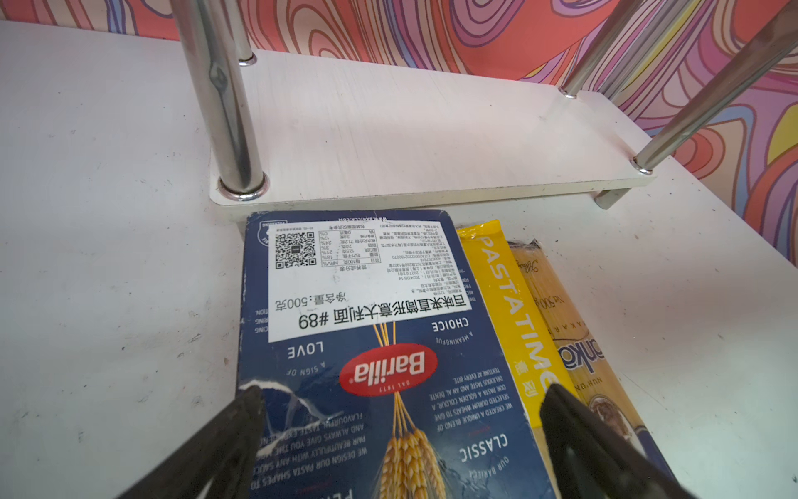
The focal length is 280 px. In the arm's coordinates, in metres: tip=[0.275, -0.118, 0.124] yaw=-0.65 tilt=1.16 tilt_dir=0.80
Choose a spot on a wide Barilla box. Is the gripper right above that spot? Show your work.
Wide Barilla box: pixel (367, 328)
Spot straight below the gripper: (375, 423)
Gap right in the picture ≈ -0.008 m
Gap up in the picture ≈ 0.040 m
Picture right, in the arm's axes = (cos(yaw), sin(yaw)) = (cos(-0.65), sin(-0.65)) = (0.796, -0.605)
Picture up, in the arm's axes = (-sin(yaw), cos(yaw)) = (0.605, 0.796)
Move = gap right × picture right + gap up × picture up = -0.008 × (0.796, -0.605) + 0.040 × (0.605, 0.796) = (0.018, 0.037) m
New position = tip + move = (0.275, -0.118) + (0.018, 0.037) = (0.293, -0.081) m
Distance to move = √(0.018² + 0.037²) = 0.041 m
Lined up (within 0.02 m)? 0.041 ≥ 0.02, so no
